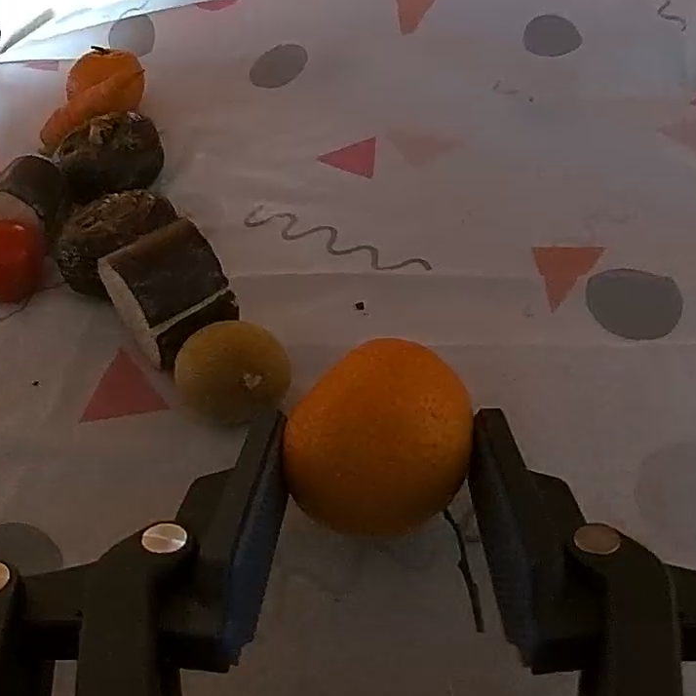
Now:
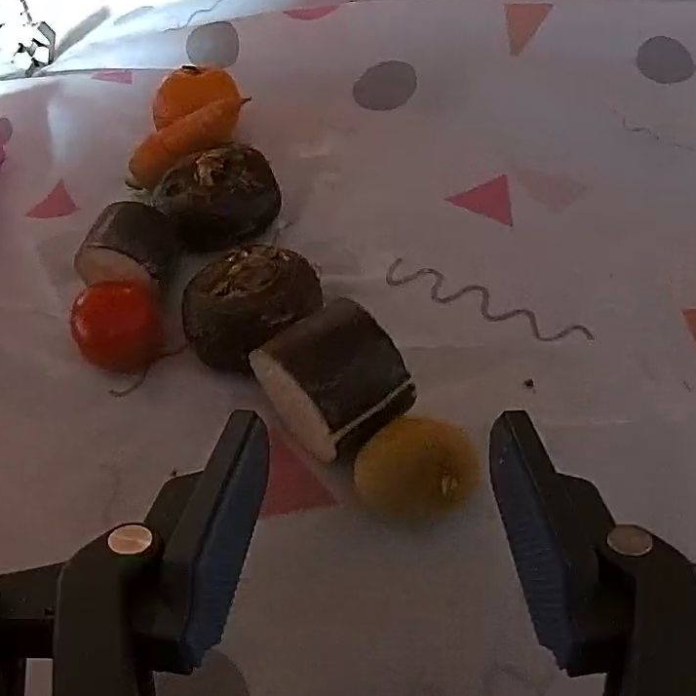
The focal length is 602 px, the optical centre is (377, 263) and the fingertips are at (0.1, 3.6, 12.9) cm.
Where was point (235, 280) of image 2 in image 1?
[101, 214]
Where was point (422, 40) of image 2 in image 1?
[317, 24]
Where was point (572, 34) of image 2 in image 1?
[461, 14]
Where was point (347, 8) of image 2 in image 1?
out of view
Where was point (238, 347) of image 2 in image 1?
[97, 271]
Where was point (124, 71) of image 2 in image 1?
[53, 61]
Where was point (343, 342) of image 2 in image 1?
[166, 249]
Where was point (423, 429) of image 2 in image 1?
[234, 329]
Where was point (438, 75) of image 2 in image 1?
[327, 54]
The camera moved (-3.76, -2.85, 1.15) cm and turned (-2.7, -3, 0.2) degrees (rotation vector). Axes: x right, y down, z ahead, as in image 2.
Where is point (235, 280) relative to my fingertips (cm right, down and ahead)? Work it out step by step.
Match in image 1: (101, 214)
Lens distortion: too large to triangulate
Depth ~ 16.9 cm
Right of the camera = (x - centre x) * depth / focal length = (235 - 377) * 16.9 / 602 = -4.0 cm
Down from the camera = (y - centre y) * depth / focal length = (280 - 263) * 16.9 / 602 = 0.5 cm
Offset = (right, down, depth) - fingertips = (-4.0, 0.5, 16.9) - (0.1, 3.6, 12.9) = (-4.1, -3.1, 4.0) cm
Between the fingers? no
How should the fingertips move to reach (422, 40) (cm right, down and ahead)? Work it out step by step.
Match in image 1: (317, 24)
Lens distortion: too large to triangulate
Depth ~ 27.3 cm
Right of the camera ~ 2.2 cm
Down from the camera ~ -10.7 cm
Offset = (right, down, depth) - fingertips = (2.2, -10.7, 27.3) - (0.1, 3.6, 12.9) = (2.1, -14.3, 14.4) cm
Between the fingers? no
